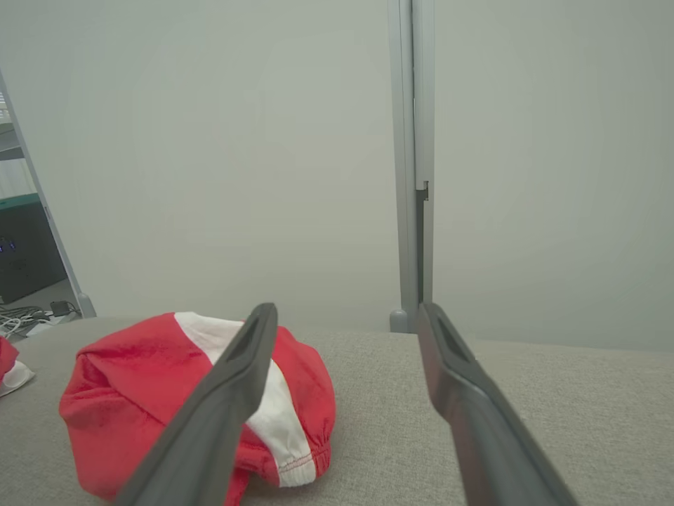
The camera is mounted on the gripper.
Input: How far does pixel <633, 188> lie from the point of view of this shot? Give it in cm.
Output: That's 51.8 cm.
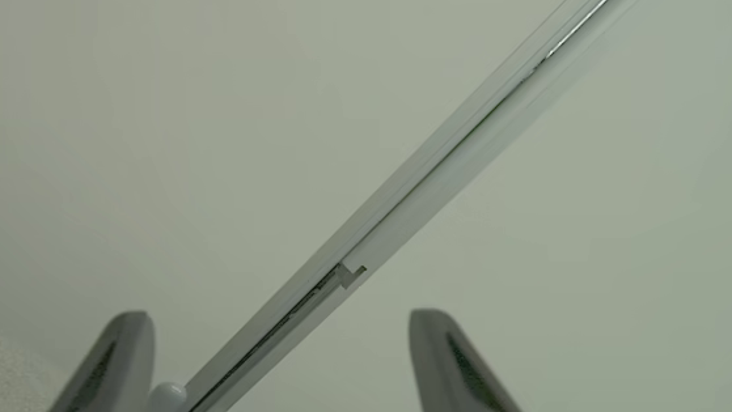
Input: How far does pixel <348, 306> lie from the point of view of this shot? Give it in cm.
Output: That's 75.1 cm.
